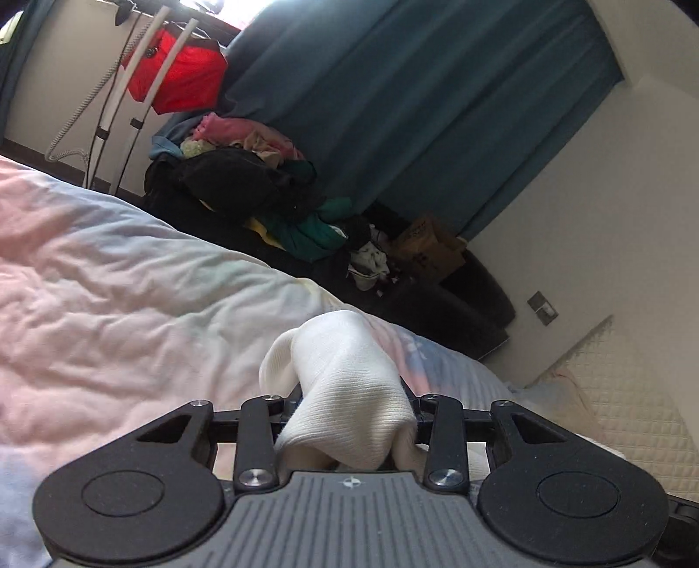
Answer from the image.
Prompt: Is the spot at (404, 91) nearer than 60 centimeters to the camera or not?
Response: Nope

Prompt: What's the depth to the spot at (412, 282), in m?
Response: ~1.00 meters

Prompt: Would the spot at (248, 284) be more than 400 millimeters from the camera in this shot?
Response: Yep

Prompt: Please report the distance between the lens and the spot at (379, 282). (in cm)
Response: ~122 centimeters

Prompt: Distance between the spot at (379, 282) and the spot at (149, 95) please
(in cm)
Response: ~107 centimeters

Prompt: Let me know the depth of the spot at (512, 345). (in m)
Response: ~1.35 meters

